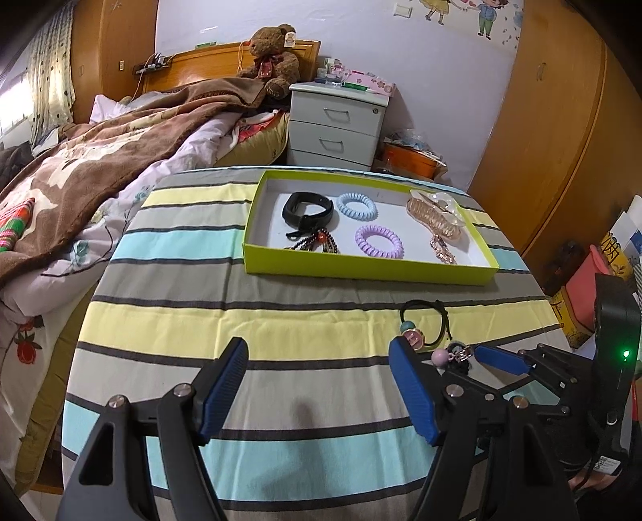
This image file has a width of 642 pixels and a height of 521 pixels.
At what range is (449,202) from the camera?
0.291 metres

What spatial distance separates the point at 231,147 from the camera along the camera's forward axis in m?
0.707

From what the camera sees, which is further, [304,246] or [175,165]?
[175,165]

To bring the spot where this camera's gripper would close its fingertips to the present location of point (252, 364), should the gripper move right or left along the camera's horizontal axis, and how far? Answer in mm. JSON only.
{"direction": "left", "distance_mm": 47}

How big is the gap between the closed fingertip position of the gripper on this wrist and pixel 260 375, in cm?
6.2

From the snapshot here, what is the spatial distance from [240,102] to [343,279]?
956 mm

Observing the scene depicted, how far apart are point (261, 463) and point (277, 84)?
45.80 inches

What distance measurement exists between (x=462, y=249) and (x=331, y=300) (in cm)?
20.9

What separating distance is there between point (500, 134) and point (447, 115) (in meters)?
0.322

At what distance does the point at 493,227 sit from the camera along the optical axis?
1.165ft

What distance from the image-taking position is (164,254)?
22.1 cm

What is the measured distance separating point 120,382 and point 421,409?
0.202m

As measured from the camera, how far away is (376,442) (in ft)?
0.453

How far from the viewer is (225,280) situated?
8.31 inches

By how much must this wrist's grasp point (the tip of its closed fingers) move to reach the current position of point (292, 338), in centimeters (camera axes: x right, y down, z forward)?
(-1.9, 1.3, 5.5)

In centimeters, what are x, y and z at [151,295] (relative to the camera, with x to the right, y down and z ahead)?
(-15.1, 1.8, 18.8)

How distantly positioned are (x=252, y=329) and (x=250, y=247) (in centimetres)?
6.5

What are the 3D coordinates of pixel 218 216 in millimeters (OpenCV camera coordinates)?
(-117, -71, 271)

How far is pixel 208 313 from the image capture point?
18.8cm

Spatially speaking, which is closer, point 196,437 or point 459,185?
point 196,437

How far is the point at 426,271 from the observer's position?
223 mm

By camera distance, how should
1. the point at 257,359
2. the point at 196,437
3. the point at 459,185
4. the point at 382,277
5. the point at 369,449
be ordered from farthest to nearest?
the point at 459,185 → the point at 382,277 → the point at 257,359 → the point at 369,449 → the point at 196,437

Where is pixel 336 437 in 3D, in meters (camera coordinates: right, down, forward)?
(0.013, 0.108, 0.139)

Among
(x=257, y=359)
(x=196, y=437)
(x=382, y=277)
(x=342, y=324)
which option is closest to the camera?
(x=196, y=437)

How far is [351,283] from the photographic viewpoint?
22.8 centimetres

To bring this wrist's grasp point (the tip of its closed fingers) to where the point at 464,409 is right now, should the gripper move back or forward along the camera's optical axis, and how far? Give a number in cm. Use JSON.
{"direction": "back", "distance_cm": 6.9}
